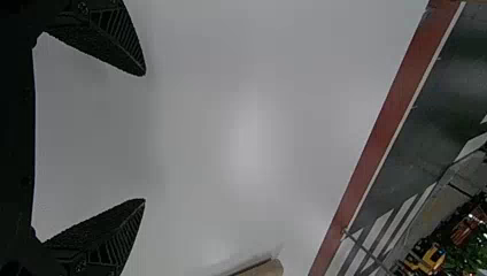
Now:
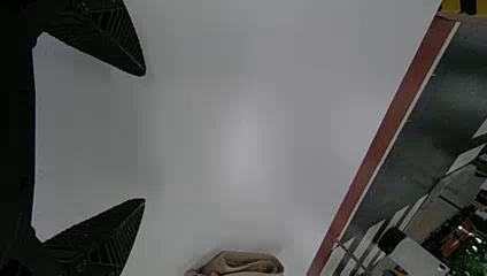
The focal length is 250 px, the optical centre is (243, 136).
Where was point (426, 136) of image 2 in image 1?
[433, 122]
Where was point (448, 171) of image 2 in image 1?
[456, 158]
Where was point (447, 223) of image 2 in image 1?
[457, 211]
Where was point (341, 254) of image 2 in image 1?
[350, 245]
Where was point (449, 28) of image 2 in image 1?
[454, 8]
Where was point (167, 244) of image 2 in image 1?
[156, 225]
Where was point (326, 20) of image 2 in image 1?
out of view
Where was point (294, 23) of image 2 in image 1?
out of view
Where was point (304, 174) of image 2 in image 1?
[305, 149]
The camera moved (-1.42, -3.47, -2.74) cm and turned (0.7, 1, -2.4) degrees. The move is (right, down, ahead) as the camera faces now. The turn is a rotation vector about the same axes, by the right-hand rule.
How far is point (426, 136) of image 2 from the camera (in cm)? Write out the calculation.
In image 1: (433, 122)
Lens distortion: small
With the camera's turn undone = (433, 122) rotated by (-0.7, -1, 2.4) degrees = (426, 133)
Parallax in y = 133 - 136 = -3 px, too small to triangulate
Depth ≈ 329.4 cm
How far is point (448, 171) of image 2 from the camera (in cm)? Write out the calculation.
In image 1: (456, 158)
Lens distortion: small
With the camera's turn undone = (456, 158) rotated by (-0.7, -1, 2.4) degrees = (448, 169)
Parallax in y = 169 - 171 = -2 px, too small to triangulate
Depth ≈ 521.0 cm
